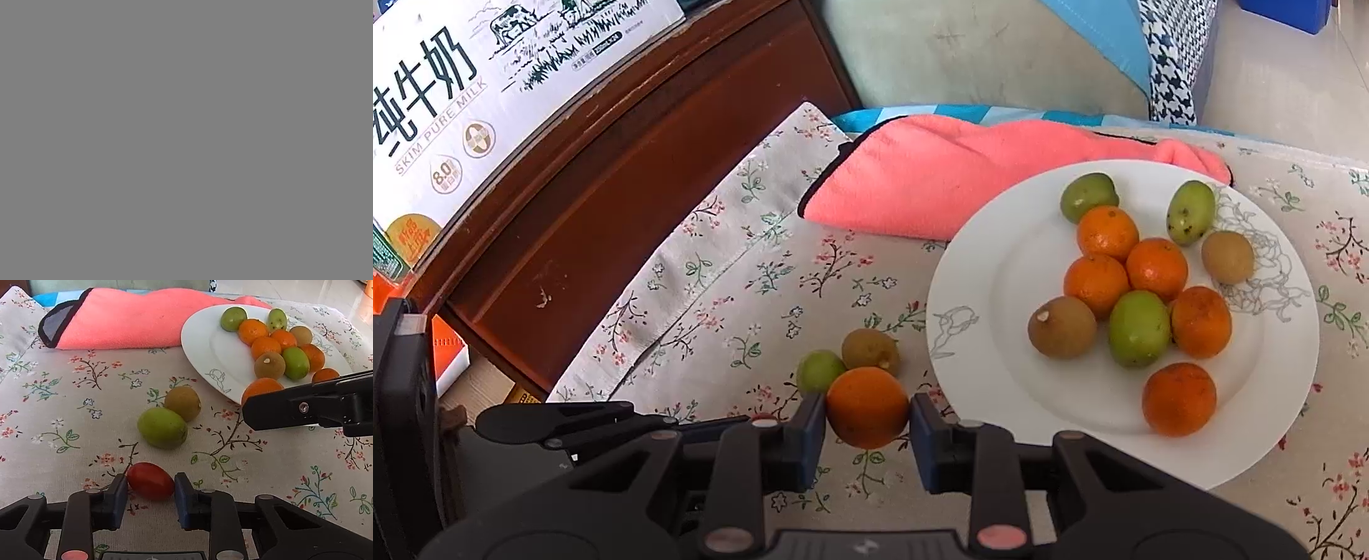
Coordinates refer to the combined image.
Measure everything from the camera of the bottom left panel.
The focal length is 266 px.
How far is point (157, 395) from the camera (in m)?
0.230
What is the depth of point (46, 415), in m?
0.213
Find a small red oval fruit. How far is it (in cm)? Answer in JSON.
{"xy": [151, 481], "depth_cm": 14.5}
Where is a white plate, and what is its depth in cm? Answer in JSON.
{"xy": [210, 337], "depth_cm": 27.7}
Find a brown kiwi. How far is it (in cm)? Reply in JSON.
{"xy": [183, 403], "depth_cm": 19.6}
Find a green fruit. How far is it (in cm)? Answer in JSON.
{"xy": [162, 428], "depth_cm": 18.3}
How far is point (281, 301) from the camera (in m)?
0.390
